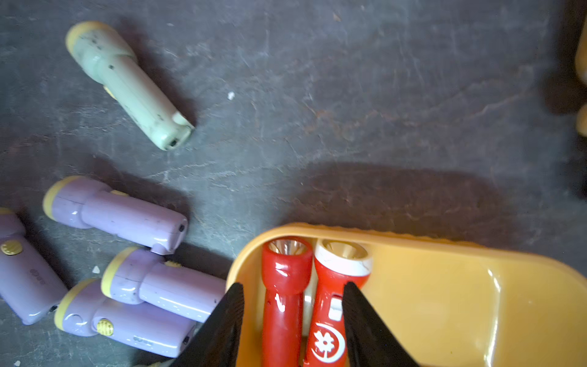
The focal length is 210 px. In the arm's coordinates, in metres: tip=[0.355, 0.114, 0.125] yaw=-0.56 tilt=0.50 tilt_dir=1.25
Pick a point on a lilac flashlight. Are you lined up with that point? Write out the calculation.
Lilac flashlight: at (82, 203)
Spot straight below the gripper: (303, 248)
Offset right in the image ≈ -0.204 m
Offset up in the image ≈ 0.030 m
Image right, in the arm's axes = (cos(yaw), sin(yaw)) = (cos(-0.56), sin(-0.56)) = (0.847, -0.531)
Image up, in the arm's axes = (-sin(yaw), cos(yaw)) = (0.531, 0.847)
Move = offset right × image right + offset up × image up = -0.204 × (0.847, -0.531) + 0.030 × (0.531, 0.847) = (-0.157, 0.134) m
Goal = tip + move = (0.355, 0.114) + (-0.157, 0.134) = (0.198, 0.248) m
Distance to move = √((-0.157)² + 0.134²) = 0.206 m
Lined up (within 0.02 m)? 0.206 ≥ 0.02, so no
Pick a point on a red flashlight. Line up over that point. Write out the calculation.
Red flashlight: at (286, 256)
Spot straight below the gripper: (303, 248)
Offset right in the image ≈ -0.013 m
Offset up in the image ≈ -0.006 m
Image right, in the arm's axes = (cos(yaw), sin(yaw)) = (cos(-0.56), sin(-0.56)) = (0.847, -0.531)
Image up, in the arm's axes = (-sin(yaw), cos(yaw)) = (0.531, 0.847)
Move = offset right × image right + offset up × image up = -0.013 × (0.847, -0.531) + (-0.006) × (0.531, 0.847) = (-0.014, 0.002) m
Goal = tip + move = (0.355, 0.114) + (-0.014, 0.002) = (0.341, 0.116) m
Distance to move = √((-0.014)² + 0.002²) = 0.014 m
Lined up before moving (within 0.02 m)? 0.014 < 0.02, so yes
